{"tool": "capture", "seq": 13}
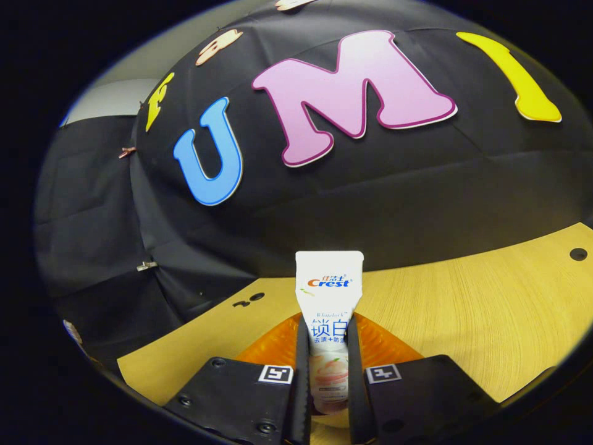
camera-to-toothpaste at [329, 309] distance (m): 0.117
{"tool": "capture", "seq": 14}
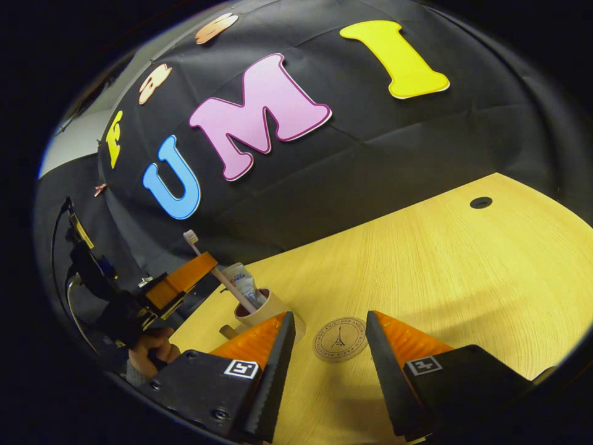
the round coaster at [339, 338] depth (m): 0.219
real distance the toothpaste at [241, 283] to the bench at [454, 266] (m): 0.302
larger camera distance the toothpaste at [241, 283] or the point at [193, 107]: point at [193, 107]
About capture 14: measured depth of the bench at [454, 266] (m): 0.203
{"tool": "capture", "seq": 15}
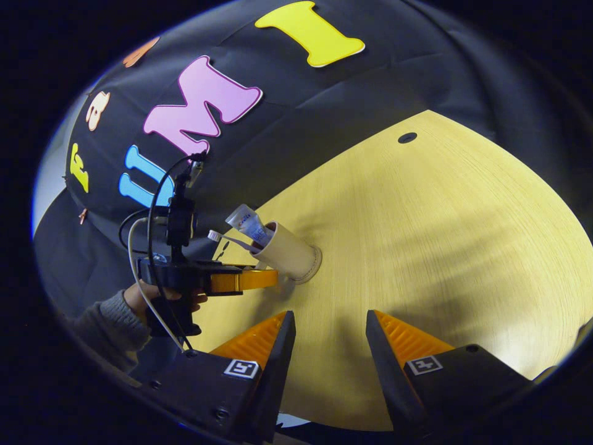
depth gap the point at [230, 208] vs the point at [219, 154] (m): 0.214
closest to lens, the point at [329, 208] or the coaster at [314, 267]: coaster at [314, 267]
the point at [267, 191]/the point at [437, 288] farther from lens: point at [267, 191]
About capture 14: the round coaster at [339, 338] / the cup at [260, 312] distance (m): 0.115
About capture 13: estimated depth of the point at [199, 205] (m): 0.628
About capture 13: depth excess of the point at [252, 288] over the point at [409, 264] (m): 0.249
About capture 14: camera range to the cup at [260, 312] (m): 0.240
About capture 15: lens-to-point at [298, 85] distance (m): 0.408
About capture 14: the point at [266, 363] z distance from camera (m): 0.078
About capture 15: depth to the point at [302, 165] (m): 0.631
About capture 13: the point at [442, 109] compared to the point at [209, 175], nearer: point at [442, 109]
